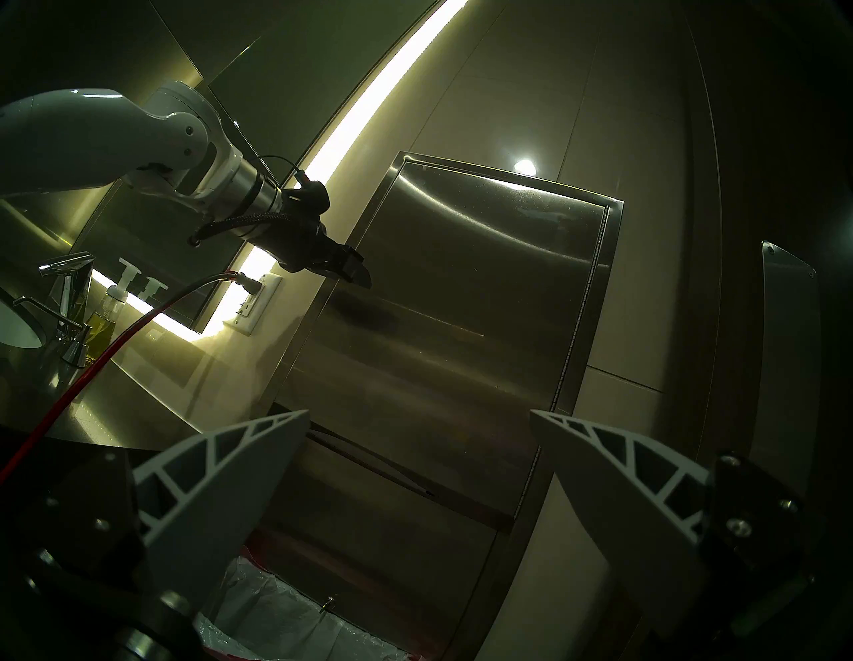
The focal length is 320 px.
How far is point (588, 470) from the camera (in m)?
0.078
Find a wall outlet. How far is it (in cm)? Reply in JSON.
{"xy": [250, 311], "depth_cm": 56.1}
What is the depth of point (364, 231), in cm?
57.9
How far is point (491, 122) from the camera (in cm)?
63.6
